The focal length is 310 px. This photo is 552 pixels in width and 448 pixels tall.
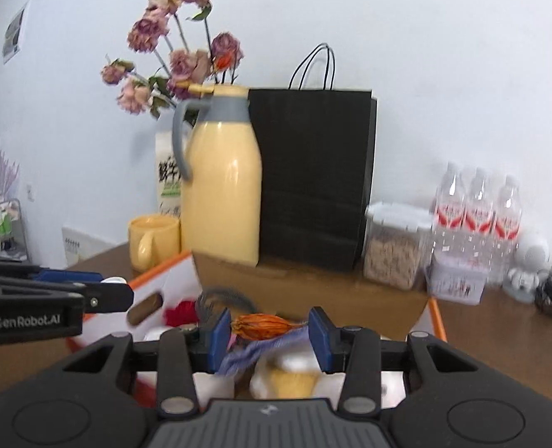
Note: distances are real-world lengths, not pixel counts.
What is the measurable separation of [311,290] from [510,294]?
0.446m

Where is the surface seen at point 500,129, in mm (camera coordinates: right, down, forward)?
(447, -196, 479)

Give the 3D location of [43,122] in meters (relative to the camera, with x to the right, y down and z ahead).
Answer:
(-1.075, -0.494, 1.086)

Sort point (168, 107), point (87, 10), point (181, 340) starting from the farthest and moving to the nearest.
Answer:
point (87, 10), point (168, 107), point (181, 340)

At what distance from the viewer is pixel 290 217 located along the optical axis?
590 mm

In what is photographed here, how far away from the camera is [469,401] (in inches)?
1.91

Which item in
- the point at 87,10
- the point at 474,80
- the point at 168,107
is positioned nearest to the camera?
the point at 474,80

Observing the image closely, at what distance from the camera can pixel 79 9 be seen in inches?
34.07

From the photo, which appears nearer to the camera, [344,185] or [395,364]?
[395,364]

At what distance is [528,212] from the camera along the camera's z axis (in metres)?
0.484

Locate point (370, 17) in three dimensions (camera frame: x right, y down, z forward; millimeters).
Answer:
(202, -440, 528)

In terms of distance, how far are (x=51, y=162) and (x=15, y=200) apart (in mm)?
570

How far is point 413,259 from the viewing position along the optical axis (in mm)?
483

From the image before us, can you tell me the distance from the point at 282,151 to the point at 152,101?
0.974ft

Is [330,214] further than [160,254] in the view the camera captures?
Yes

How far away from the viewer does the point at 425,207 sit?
58.5cm

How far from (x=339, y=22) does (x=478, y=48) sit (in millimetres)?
301

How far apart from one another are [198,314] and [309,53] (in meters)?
0.571

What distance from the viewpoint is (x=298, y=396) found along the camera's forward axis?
192mm

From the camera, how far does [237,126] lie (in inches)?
18.75

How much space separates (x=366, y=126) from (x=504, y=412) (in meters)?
0.497

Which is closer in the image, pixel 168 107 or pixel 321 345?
pixel 321 345

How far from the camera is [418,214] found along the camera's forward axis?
0.519m
